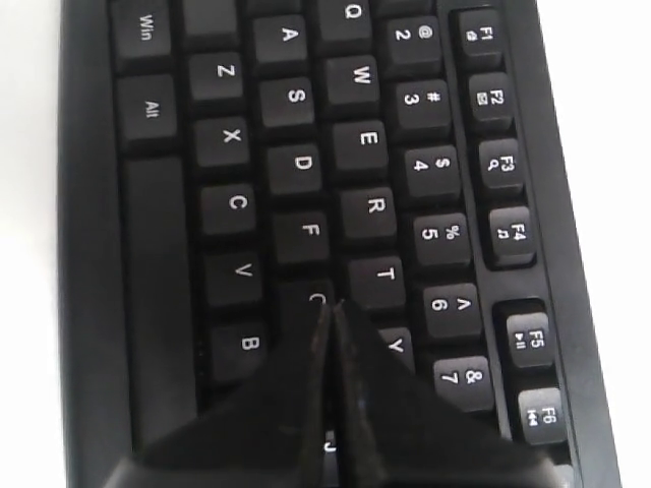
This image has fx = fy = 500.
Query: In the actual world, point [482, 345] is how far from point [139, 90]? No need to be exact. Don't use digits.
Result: eleven centimetres
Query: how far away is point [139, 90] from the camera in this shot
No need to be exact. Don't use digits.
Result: fourteen centimetres
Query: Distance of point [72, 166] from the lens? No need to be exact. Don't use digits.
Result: fourteen centimetres
